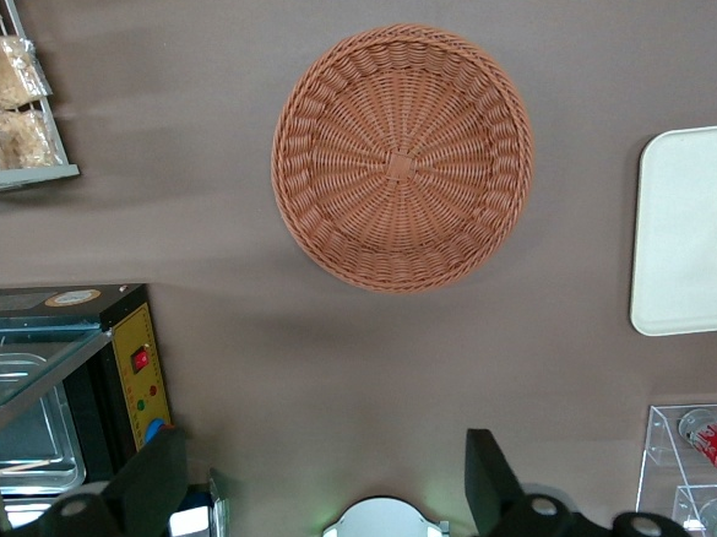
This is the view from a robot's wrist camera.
Can you tell how far point x=558, y=292 is from the camera, in centimetres? No need to be exact. Leave out the unit.
=> 63
Say the depth of the tray seen at x=706, y=229. (in centimetres) No need to be exact. Leave out the unit.
=> 60
Point to any basket, then give the depth in centimetres.
=> x=402, y=157, 57 cm
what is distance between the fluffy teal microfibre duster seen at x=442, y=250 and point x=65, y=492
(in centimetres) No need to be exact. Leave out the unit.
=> No fluffy teal microfibre duster in this image.
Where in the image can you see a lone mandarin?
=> Not found.
